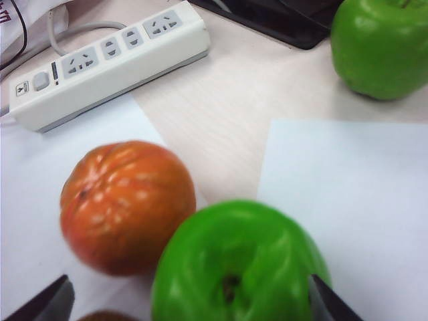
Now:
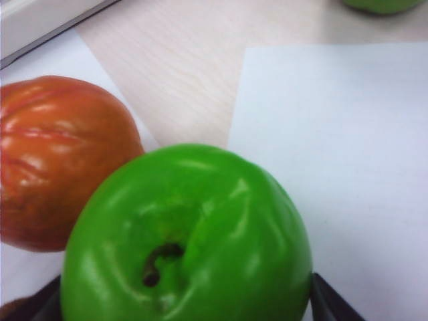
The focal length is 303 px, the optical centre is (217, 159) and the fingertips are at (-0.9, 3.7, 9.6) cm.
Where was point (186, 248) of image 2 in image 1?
[242, 278]
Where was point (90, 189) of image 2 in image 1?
[163, 227]
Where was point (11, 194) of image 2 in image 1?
[109, 228]
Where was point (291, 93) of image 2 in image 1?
[308, 157]
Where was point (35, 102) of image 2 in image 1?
[129, 161]
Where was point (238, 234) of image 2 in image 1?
[285, 269]
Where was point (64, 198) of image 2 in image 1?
[147, 233]
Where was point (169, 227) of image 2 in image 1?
[231, 262]
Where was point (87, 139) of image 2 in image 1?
[163, 190]
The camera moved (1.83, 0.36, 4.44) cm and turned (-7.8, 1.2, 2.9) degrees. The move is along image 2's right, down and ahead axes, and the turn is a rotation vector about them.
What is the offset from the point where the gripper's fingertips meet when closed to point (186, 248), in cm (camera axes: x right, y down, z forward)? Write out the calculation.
Same point in image 1: (242, 278)
Lens distortion: small
Without the rotation = (242, 278) rotated by (7.8, -1.2, -2.9) degrees = (239, 231)
Parallax in x = 239 - 186 = 53 px
Pixels from centre = 239 - 217 = 22 px
Depth = (focal length * move right - pixels from centre * move ahead) / parallax = (303 * 1.83 - 22 * 4.44) / 53 = (554.49 - 97.68) / 53 = 456.81 / 53 = 8.6 cm
Right of the camera = (x - centre x) * depth / focal length = (186 - 217) * 8.6 / 303 = -0.9 cm
Down from the camera = (y - centre y) * depth / focal length = (248 - 159) * 8.6 / 303 = 2.5 cm
Offset = (right, down, depth) - fingertips = (-0.9, 2.5, 8.6) - (-0.9, 3.7, 9.6) = (0.0, -1.2, -1.0) cm
Would closing now pinch that exact spot? maybe
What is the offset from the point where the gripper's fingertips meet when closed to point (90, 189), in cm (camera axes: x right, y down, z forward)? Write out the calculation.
Same point in image 1: (163, 227)
Lens distortion: small
Without the rotation = (163, 227) rotated by (7.8, -1.2, -2.9) degrees = (160, 188)
Parallax in x = 160 - 90 = 70 px
Pixels from centre = 160 - 217 = -57 px
Depth = (focal length * move right - pixels from centre * move ahead) / parallax = (303 * 1.83 - (-57) * 4.44) / 70 = (554.49 - (-253.08)) / 70 = 807.57 / 70 = 11.5 cm
Right of the camera = (x - centre x) * depth / focal length = (90 - 217) * 11.5 / 303 = -4.8 cm
Down from the camera = (y - centre y) * depth / focal length = (189 - 159) * 11.5 / 303 = 1.1 cm
Offset = (right, down, depth) - fingertips = (-4.8, 1.1, 11.5) - (-0.9, 3.7, 9.6) = (-3.9, -2.6, 1.9) cm
Would closing now pinch that exact spot? no
